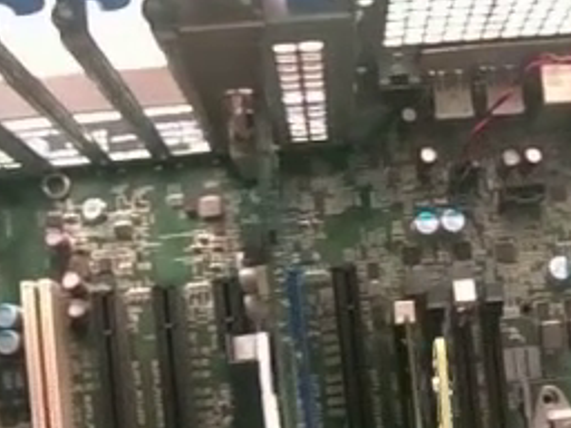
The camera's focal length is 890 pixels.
Operator: If I drew a straight line from pixel column 295, row 43 to pixel column 83, row 384, how long would it be?
(1) 10.1 inches (2) 1.9 inches (3) 5.8 inches (4) 3.3 inches
Robot: 3
Operator: What depth does the camera see pixel column 308, row 88 at?
(1) 2.9 inches (2) 10.2 inches (3) 5.4 inches
Robot: 2
Operator: Of the two, pixel column 295, row 43 and pixel column 83, row 384, which one is farther back?
(1) pixel column 295, row 43 (2) pixel column 83, row 384
Robot: 2
Operator: How long would a straight line from pixel column 360, row 293 to pixel column 94, row 257 be?
(1) 1.1 inches (2) 0.6 inches (3) 3.6 inches (4) 2.0 inches
Robot: 3
Operator: I'd like the distance from the camera to pixel column 360, row 293.
(1) 12.2 inches (2) 8.5 inches
Robot: 1
Operator: Distance, pixel column 456, row 344 to pixel column 308, row 88?
(1) 18.6 inches (2) 8.7 inches (3) 39.4 inches (4) 4.1 inches
Robot: 4
Operator: Compute the depth of pixel column 520, row 400 in camera coordinates.
(1) 20.9 inches (2) 11.7 inches
Robot: 2
Operator: Distance of pixel column 94, row 257 from the lens?
(1) 8.6 inches (2) 12.6 inches
Robot: 2
